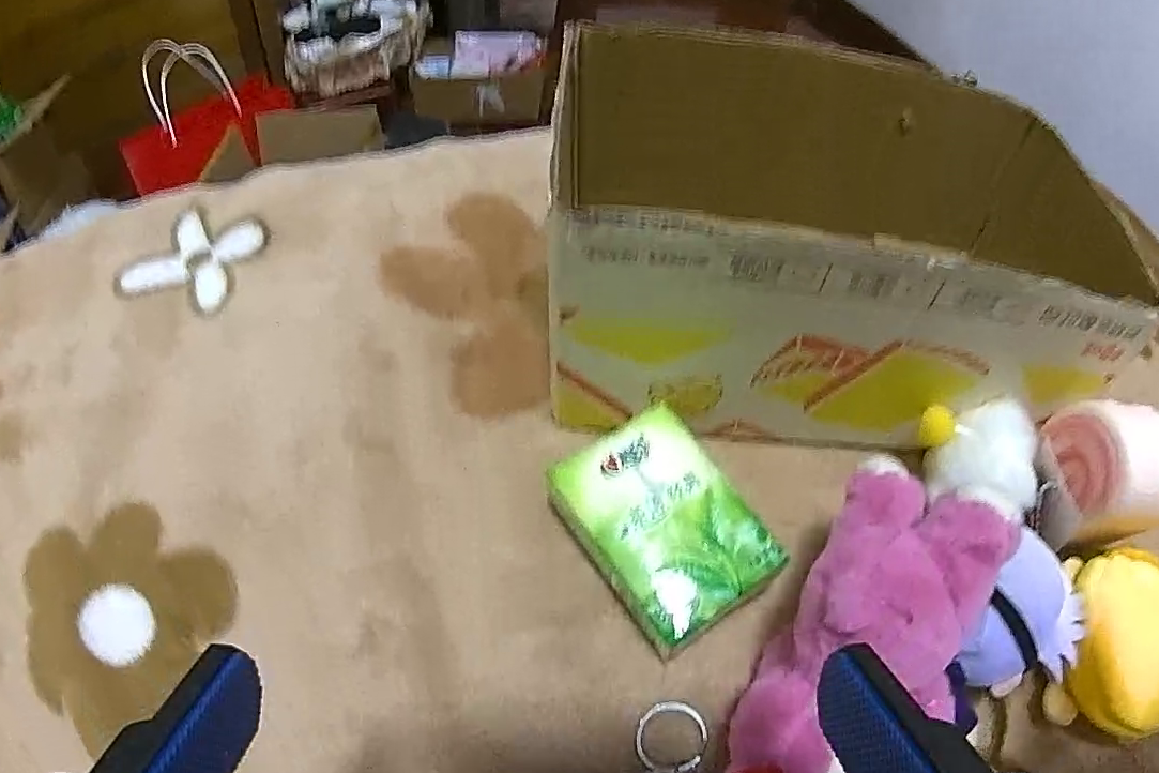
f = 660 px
**Would the green pack be too wide to fit between fingers spread 4 cm apart? Answer in JSON.**
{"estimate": true}

**Depth from the camera, the green pack as reference: is the pink bear farther or closer? Answer in JSON.**
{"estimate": "closer"}

**Relative position in the image: is the pink soft roll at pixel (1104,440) right or left of the green pack? Answer in JSON.**
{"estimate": "right"}

